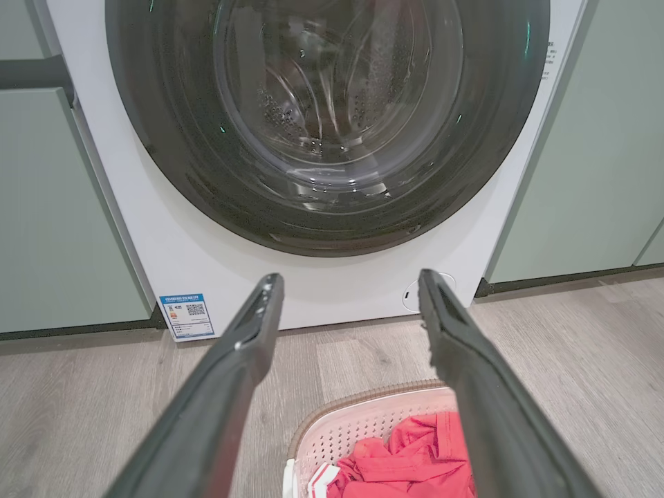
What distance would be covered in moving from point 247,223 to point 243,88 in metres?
0.17

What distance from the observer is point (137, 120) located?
14.82 inches

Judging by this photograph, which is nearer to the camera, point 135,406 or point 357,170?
point 357,170

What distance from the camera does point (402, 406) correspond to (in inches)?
17.80

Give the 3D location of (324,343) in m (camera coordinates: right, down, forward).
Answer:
(-0.015, 0.186, 0.680)

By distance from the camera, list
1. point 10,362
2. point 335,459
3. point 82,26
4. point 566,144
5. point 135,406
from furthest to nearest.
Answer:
point 10,362 > point 135,406 > point 566,144 > point 335,459 > point 82,26

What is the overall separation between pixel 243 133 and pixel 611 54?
53.4 cm

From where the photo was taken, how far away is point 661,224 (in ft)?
2.29

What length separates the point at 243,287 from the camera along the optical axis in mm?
587

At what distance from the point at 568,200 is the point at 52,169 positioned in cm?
80.4

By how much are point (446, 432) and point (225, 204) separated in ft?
1.38

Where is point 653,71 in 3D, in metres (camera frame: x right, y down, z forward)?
(0.506, -0.281, 0.467)

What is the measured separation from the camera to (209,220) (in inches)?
19.53

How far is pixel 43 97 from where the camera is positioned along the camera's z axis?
1.249ft

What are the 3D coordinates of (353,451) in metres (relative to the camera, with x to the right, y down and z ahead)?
(0.030, 0.280, 0.473)

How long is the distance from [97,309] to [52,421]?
189 millimetres

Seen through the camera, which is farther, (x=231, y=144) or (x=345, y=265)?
(x=345, y=265)

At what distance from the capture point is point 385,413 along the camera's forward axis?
0.46m

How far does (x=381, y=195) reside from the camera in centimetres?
48.9

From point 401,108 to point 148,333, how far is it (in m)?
0.63

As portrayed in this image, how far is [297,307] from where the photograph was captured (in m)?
0.64

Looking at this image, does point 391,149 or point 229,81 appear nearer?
point 229,81

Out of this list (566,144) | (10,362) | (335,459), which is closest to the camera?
(335,459)
